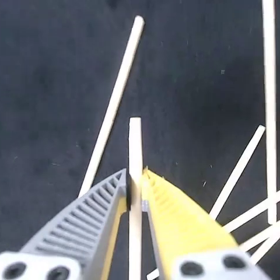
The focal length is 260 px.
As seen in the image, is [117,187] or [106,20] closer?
[117,187]

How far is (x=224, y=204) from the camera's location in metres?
0.197

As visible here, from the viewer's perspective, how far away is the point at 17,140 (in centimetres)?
20.5

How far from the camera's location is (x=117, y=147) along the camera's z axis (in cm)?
19.8

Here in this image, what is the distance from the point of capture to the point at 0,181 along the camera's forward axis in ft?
0.697

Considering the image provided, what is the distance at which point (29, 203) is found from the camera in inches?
8.38

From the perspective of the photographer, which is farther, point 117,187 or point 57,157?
point 57,157

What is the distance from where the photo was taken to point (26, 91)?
198 mm

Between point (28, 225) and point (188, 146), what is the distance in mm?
142

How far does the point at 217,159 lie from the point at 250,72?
0.064 meters

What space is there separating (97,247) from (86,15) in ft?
0.520

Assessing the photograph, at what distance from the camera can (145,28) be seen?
0.599 ft

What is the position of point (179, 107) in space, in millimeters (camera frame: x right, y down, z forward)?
(28, -23, 189)

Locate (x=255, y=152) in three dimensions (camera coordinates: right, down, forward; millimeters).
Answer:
(82, 9, 189)

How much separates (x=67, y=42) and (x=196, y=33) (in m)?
0.091

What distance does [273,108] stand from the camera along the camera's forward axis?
0.598 feet
